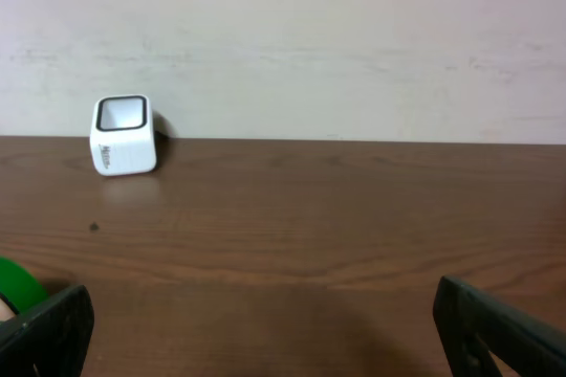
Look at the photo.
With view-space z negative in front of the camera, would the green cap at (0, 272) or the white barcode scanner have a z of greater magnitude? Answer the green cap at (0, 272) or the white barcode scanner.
the white barcode scanner
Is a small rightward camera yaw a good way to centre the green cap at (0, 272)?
no
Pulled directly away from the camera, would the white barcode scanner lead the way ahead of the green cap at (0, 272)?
yes
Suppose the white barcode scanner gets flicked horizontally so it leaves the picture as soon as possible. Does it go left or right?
left
